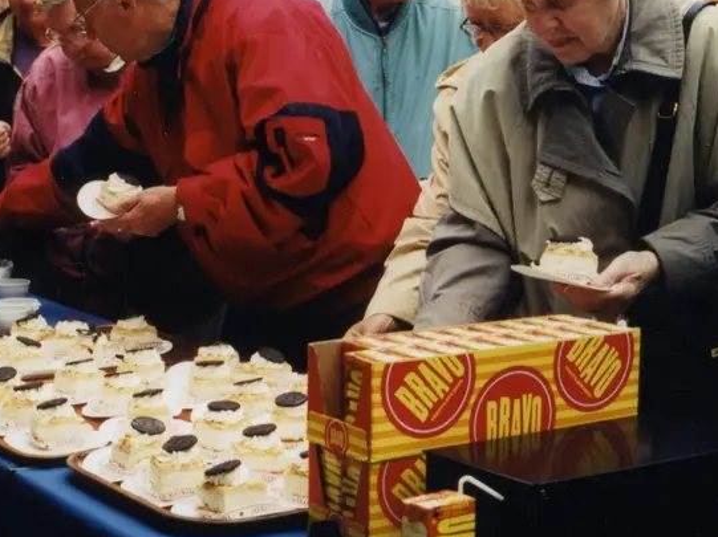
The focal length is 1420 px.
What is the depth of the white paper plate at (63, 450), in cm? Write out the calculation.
Edge pixels: (5, 443), (112, 437)
True span: about 17.3 cm
Apparent span = sqrt((112 - 5)^2 + (443 - 437)^2) = 107 px
Depth = focal length * true span / apparent span = 1420 * 17.3 / 107 = 229.6 cm
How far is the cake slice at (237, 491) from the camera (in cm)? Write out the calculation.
Edge pixels: (200, 489), (267, 489)
True span: about 9.0 cm
Apparent span = 267 - 200 = 67 px
Depth = focal length * true span / apparent span = 1420 * 9.0 / 67 = 190.7 cm
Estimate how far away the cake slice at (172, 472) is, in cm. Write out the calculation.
Edge pixels: (176, 433), (176, 500)
True span: about 9.3 cm
Apparent span = 500 - 433 = 67 px
Depth = focal length * true span / apparent span = 1420 * 9.3 / 67 = 197.1 cm
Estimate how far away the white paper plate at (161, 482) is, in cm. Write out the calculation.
Edge pixels: (123, 478), (199, 488)
True span: about 10.8 cm
Apparent span = sqrt((199 - 123)^2 + (488 - 478)^2) = 77 px
Depth = focal length * true span / apparent span = 1420 * 10.8 / 77 = 199.2 cm
